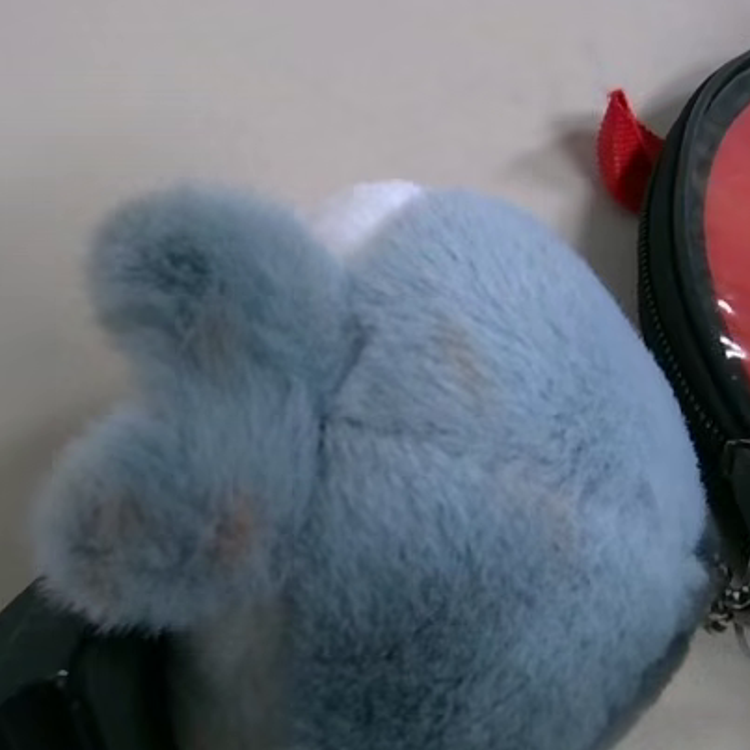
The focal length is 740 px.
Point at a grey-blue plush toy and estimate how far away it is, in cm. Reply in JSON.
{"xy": [414, 499], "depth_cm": 6.4}
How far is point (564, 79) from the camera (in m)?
0.170
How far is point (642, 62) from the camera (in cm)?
17.8
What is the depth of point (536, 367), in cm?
7.2
